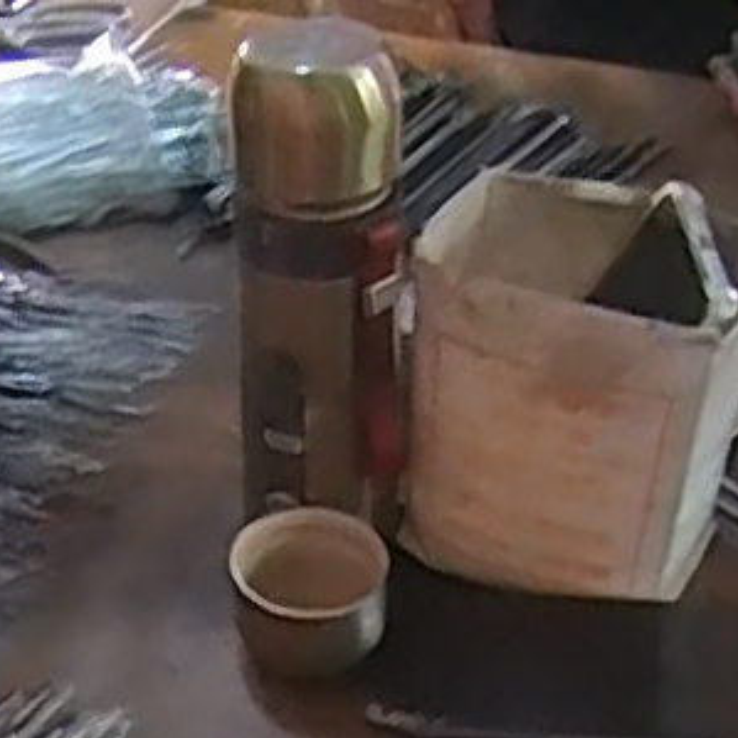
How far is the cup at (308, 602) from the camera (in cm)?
61.2
